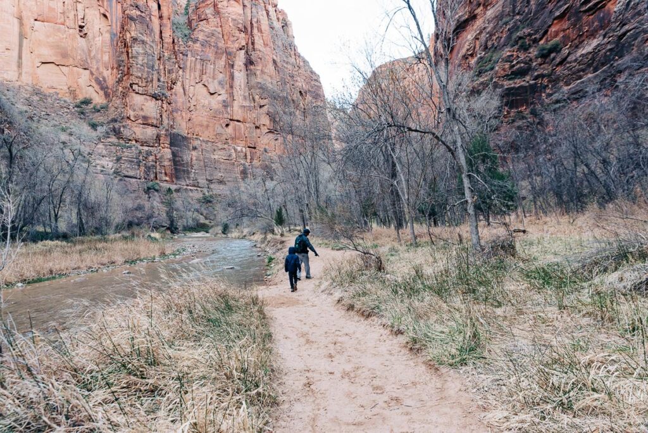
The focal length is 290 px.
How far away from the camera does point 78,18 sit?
53.1 meters

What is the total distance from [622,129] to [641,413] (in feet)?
55.0

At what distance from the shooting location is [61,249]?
1733 centimetres

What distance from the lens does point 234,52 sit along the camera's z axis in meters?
67.2

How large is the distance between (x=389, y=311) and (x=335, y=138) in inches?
532

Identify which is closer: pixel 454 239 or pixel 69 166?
pixel 454 239

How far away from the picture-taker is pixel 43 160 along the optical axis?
22094 mm

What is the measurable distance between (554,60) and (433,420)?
30867mm

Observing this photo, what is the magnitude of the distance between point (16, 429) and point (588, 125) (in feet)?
73.4

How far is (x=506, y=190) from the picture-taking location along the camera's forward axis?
301 inches

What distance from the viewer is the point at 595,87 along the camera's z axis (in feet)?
58.4

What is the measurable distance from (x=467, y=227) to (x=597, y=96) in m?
10.3

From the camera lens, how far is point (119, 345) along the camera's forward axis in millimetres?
3094

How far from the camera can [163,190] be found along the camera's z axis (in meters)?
51.7

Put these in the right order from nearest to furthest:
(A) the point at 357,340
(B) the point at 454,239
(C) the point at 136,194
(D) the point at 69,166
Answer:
1. (A) the point at 357,340
2. (B) the point at 454,239
3. (D) the point at 69,166
4. (C) the point at 136,194

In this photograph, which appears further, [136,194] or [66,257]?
[136,194]

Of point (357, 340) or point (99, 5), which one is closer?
point (357, 340)

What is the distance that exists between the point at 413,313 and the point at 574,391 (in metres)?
2.45

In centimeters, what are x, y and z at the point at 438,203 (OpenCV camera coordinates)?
(576, -65, 1484)

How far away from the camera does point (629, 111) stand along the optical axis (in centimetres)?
1352

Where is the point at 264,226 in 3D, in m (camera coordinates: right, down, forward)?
(-6.87, 1.13, 33.84)

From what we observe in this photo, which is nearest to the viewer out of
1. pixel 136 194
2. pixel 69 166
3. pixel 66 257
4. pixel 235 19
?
pixel 66 257

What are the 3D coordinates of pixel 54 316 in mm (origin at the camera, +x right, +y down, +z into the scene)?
(-7143, 2655, 7793)
